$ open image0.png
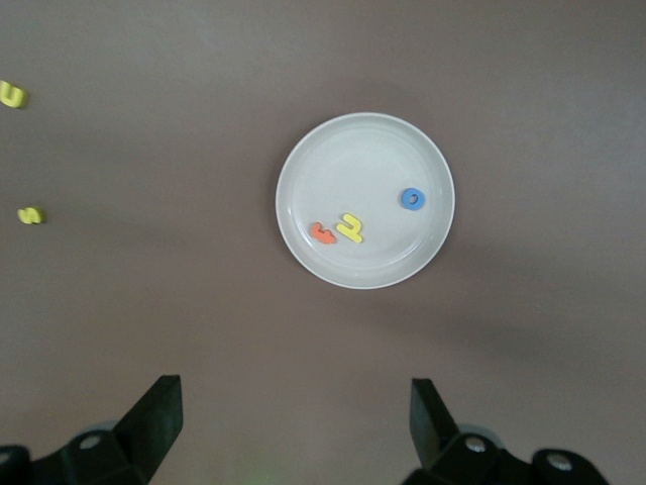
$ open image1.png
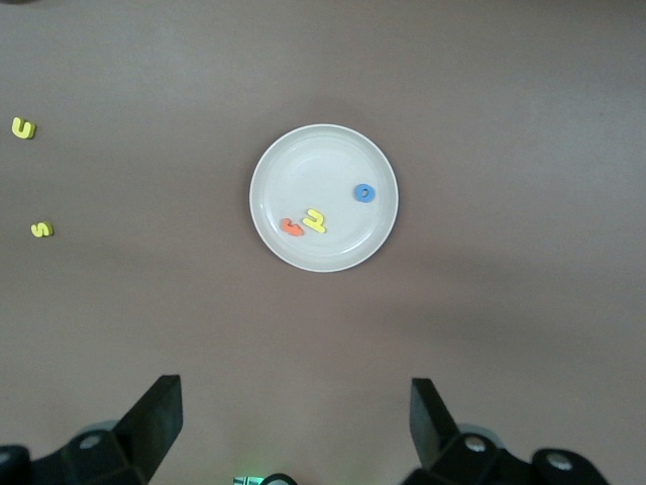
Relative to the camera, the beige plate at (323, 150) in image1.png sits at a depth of 52 cm.
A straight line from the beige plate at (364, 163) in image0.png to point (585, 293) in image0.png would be 31 cm long.
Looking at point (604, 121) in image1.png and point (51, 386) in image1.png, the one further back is point (51, 386) in image1.png.
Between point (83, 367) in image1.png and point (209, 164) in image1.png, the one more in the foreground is point (209, 164) in image1.png.
